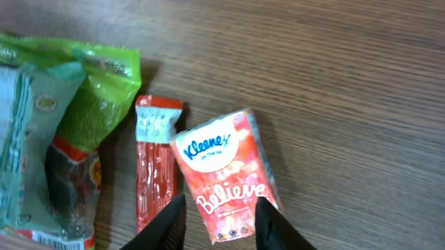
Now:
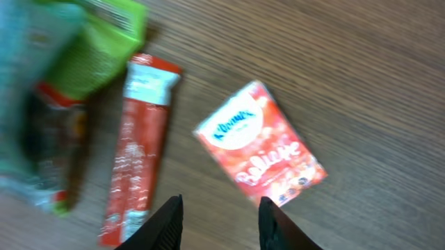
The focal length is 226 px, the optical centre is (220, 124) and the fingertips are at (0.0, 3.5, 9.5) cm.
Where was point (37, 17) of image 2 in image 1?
[42, 82]
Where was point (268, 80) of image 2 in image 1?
[276, 100]
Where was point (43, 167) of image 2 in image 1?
[70, 219]
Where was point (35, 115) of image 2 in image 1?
[54, 172]
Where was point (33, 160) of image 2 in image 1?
[59, 214]
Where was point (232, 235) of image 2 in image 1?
out of view
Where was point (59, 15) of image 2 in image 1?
[62, 76]
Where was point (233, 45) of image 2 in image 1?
[233, 70]
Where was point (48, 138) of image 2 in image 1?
[69, 192]
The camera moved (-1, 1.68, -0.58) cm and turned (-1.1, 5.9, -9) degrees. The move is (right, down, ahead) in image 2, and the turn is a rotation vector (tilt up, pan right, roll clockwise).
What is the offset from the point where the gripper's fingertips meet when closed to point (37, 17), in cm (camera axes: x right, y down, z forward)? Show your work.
In image 1: (42, 82)
Lens distortion: small
Corrected for the turn = (42, 82) rotated by (1.1, -5.9, 9) degrees = (10, 41)
Shift in x = 10 − 37 = -27 px
Pixels from centre = 10 − 220 = -210 px
Depth = (focal length × move right − pixels from centre × move ahead) ÷ shift = (226 × (-1) − (-210) × (-0.58)) ÷ (-27) = (-226 − 121.8) ÷ (-27) = -347.8 ÷ (-27) = 12.9 cm
Right of the camera = (x − centre x) × depth ÷ focal length = (37 − 220) × 12.9 ÷ 226 = -10.4 cm
Down from the camera = (y − centre y) × depth ÷ focal length = (17 − 124) × 12.9 ÷ 226 = -6.1 cm
Offset = (right, down, depth) − fingertips = (-10.4, -6.1, 12.9) − (0.0, 3.5, 9.5) = (-10.4, -9.6, 3.4) cm
Between the fingers? no
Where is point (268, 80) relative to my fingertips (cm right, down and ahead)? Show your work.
In image 1: (276, 100)
Lens distortion: small
Corrected for the turn = (276, 100) rotated by (1.1, -5.9, 9) degrees = (255, 103)
Shift in y = 103 − 80 = 23 px
Pixels from centre = 103 − 124 = -21 px
Depth = (focal length × move down − pixels from centre × move ahead) ÷ shift = (226 × 1.68 − (-21) × (-0.58)) ÷ 23 = (379.68 − 12.18) ÷ 23 = 367.5 ÷ 23 = 16.0 cm
Right of the camera = (x − centre x) × depth ÷ focal length = (268 − 220) × 16.0 ÷ 226 = 3.4 cm
Down from the camera = (y − centre y) × depth ÷ focal length = (80 − 124) × 16.0 ÷ 226 = -3.1 cm
Offset = (right, down, depth) − fingertips = (3.4, -3.1, 16.0) − (0.0, 3.5, 9.5) = (3.4, -6.6, 6.5) cm
Between the fingers? no
